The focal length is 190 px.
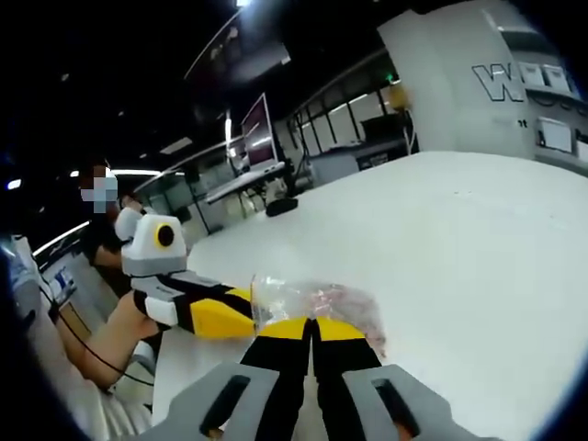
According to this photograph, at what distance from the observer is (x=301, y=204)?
0.569 m

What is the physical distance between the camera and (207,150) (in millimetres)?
3992

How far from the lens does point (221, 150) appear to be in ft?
13.859

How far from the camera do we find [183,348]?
173mm

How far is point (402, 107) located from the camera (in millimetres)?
1858

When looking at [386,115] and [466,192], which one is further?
[386,115]

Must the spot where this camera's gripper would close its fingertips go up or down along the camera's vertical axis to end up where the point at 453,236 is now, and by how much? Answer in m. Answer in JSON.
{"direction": "up", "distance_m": 0.044}

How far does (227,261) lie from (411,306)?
1.088ft

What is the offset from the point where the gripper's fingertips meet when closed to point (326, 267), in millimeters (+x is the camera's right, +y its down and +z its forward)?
(18, -3, 124)

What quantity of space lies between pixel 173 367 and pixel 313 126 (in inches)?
211.31

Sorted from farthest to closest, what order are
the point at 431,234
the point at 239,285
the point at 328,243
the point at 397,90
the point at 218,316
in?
the point at 397,90
the point at 328,243
the point at 239,285
the point at 431,234
the point at 218,316

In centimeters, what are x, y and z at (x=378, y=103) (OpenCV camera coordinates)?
(139.2, -236.0, 292.2)

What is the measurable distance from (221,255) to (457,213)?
47.2 cm

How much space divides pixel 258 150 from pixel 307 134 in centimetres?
485.6

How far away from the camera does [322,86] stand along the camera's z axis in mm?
3541

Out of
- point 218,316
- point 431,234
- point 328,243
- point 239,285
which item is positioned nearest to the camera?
point 218,316

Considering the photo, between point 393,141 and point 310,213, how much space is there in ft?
7.490

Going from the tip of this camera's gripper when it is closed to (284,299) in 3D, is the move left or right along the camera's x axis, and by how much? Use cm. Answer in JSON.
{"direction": "left", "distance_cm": 2.7}

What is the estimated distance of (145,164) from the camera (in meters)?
3.298

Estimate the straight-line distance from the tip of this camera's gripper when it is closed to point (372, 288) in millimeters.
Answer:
87

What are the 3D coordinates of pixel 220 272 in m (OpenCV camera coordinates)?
(-0.154, 0.081, 0.327)

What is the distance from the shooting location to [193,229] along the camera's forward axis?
3.610 meters

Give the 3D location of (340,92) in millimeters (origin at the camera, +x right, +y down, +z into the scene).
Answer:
(782, -2946, 3406)

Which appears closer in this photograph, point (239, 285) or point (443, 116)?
point (239, 285)

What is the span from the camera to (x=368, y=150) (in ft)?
6.749

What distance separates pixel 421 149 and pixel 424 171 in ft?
6.802

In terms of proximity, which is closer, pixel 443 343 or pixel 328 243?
pixel 443 343
